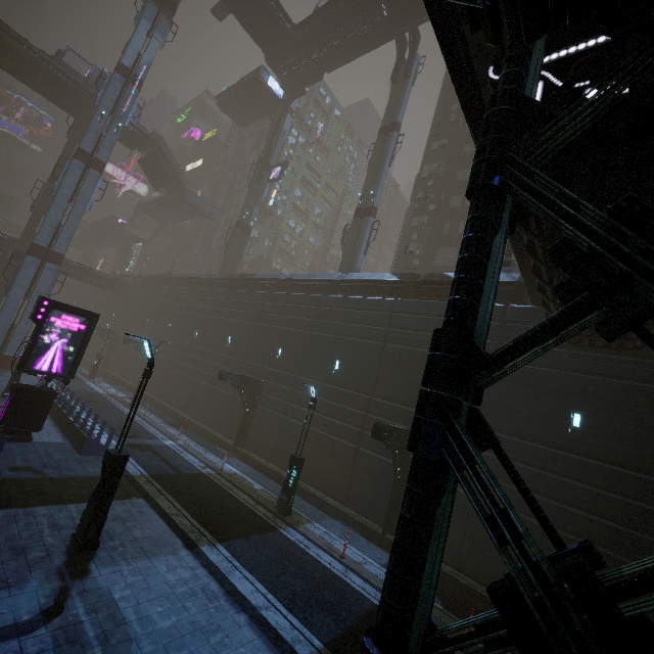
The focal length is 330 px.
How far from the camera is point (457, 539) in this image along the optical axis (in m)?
14.2

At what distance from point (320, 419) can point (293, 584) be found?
10.7 metres

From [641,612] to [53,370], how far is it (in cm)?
1885

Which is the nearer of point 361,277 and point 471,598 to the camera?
point 471,598

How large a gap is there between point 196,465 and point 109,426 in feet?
21.5

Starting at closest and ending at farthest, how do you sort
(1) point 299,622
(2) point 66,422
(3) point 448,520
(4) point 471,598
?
(3) point 448,520, (1) point 299,622, (4) point 471,598, (2) point 66,422

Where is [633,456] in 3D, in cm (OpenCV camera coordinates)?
(1100, 465, 1176)

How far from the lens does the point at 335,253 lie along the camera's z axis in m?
69.7

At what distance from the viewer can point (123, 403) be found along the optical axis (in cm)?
2620

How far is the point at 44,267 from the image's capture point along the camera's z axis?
2688cm

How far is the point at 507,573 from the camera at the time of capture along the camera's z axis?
3148 millimetres

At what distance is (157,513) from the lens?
11359 millimetres

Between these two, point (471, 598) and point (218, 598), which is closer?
point (218, 598)

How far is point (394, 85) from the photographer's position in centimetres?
3259

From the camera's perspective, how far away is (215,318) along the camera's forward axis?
30953mm

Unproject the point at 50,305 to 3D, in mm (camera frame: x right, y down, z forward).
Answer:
(-11927, -948, 14109)

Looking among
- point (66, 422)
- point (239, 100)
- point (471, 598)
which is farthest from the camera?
point (239, 100)

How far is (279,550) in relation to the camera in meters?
11.3

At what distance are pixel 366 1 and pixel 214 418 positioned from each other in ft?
133

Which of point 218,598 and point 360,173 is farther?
point 360,173

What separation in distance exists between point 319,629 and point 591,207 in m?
10.4

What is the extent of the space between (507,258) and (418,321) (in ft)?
19.3

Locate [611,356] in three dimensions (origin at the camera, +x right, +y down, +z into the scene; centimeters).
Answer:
(1118, 114, 1285)
